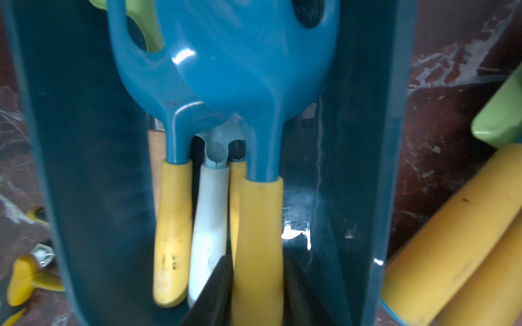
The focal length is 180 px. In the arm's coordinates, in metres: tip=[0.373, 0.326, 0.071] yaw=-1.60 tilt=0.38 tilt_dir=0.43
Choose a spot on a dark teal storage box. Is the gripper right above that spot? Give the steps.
Dark teal storage box: pixel (86, 120)
Where the gripper would land: (257, 264)
Gap right in the picture: about -0.096 m
Gap up in the picture: about 0.068 m
Picture right, in the arm's axes = (cos(yaw), sin(yaw)) = (cos(-1.60), sin(-1.60)) = (-0.029, -1.000)
Picture up, in the arm's axes = (-sin(yaw), cos(yaw)) = (1.000, -0.029)
Move = gap right * picture right + gap up * picture up = -0.096 * (-0.029, -1.000) + 0.068 * (1.000, -0.029) = (0.071, 0.094) m
New position = tip + move = (0.373, 0.326) + (0.071, 0.094) = (0.444, 0.420) m
Length of the move = sqrt(0.071^2 + 0.094^2) = 0.118 m
Lined up (within 0.02 m)? 0.118 >= 0.02, so no
